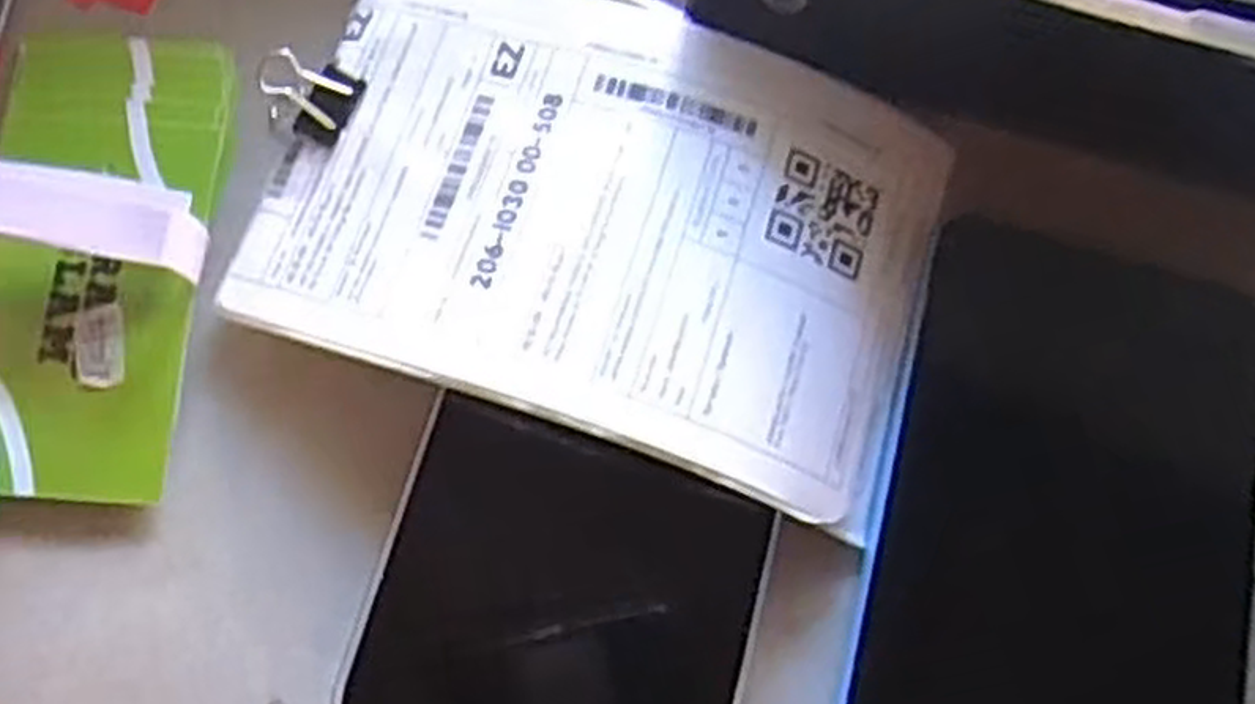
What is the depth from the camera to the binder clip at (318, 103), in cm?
28.3
